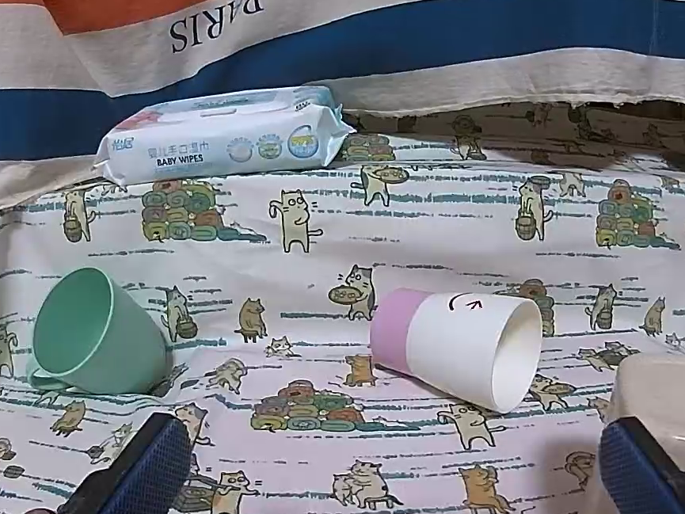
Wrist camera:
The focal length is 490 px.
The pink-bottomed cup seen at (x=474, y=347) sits 294 millimeters from the camera.
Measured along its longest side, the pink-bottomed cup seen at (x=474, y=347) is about 125 millimeters.
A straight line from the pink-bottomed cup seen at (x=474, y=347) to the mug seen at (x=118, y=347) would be 248 millimeters long.
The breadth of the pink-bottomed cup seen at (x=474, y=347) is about 68 millimeters.
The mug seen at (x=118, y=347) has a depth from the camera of 310 millimeters.
